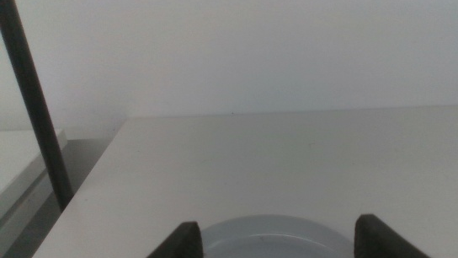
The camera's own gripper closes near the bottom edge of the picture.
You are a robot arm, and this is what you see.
- gripper approach distance the dark pole at (34, 97): 0.285 metres
- the dark pole at (34, 97) horizontal side vs hand: left
